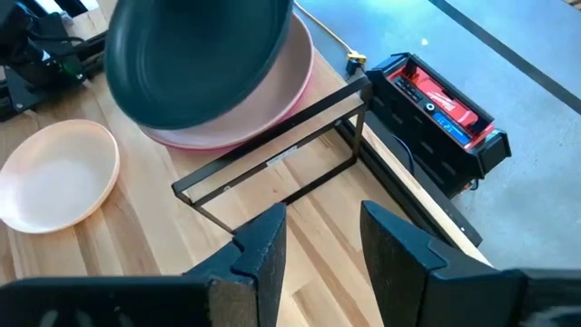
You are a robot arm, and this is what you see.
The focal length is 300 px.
| the pink plate at (271, 88) sideways correction | left by 1.4 inches |
| remaining fingertip advance to the pink plate at (271, 88) | 7.9 inches |
| Up/down (gripper camera) from the gripper axis to the pink plate at (271, 88) | up |
